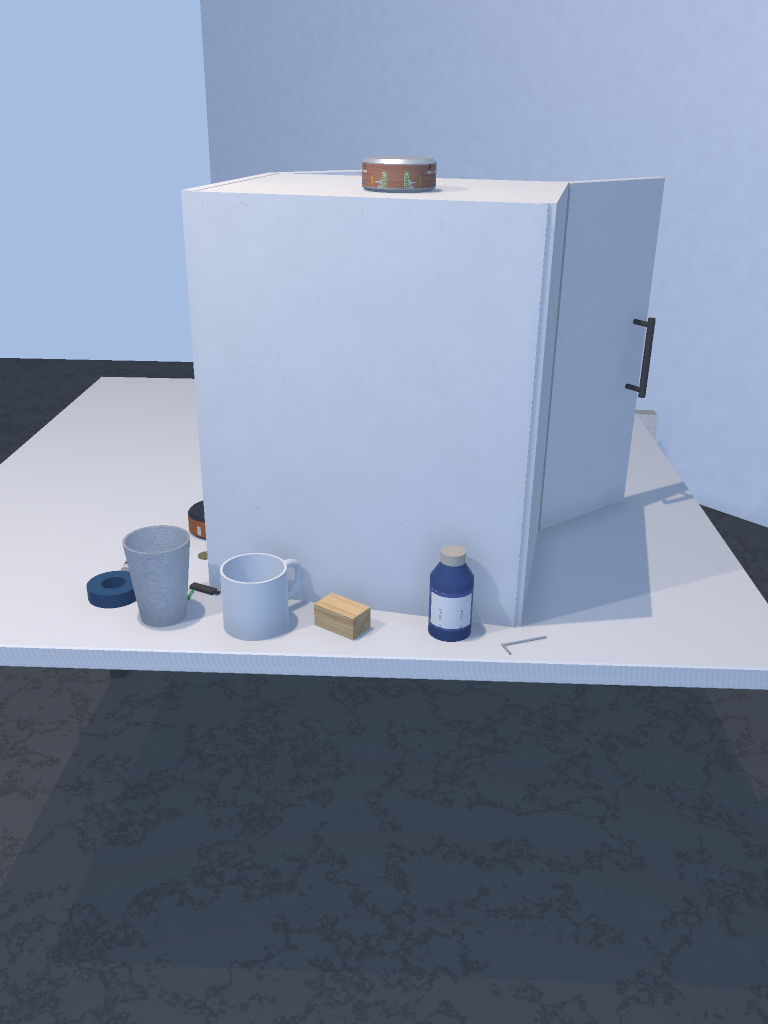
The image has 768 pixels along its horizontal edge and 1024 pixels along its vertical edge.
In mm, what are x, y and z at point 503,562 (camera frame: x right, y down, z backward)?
(144, 61, -1114)

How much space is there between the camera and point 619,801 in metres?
2.17

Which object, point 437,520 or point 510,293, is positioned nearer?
point 510,293

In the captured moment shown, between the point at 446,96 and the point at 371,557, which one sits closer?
the point at 371,557

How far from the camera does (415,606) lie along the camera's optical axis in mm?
1166

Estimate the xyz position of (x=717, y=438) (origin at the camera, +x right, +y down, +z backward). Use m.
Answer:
(1.320, -0.291, -3.652)

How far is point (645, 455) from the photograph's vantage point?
1.71 metres

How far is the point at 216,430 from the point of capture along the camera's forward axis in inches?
44.47

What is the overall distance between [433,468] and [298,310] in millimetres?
239

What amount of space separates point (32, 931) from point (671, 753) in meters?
1.52

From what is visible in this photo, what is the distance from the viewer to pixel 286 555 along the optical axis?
1.18 meters

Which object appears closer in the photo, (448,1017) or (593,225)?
(593,225)

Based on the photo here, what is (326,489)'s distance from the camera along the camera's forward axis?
3.701 feet

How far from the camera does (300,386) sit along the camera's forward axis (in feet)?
3.55

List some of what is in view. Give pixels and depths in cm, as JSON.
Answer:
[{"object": "can", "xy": [399, 174], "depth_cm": 101.7}, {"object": "cup", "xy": [159, 572], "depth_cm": 109.6}]

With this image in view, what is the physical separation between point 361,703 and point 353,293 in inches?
65.76

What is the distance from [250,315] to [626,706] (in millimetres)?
1827

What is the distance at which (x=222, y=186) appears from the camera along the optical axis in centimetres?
107.9
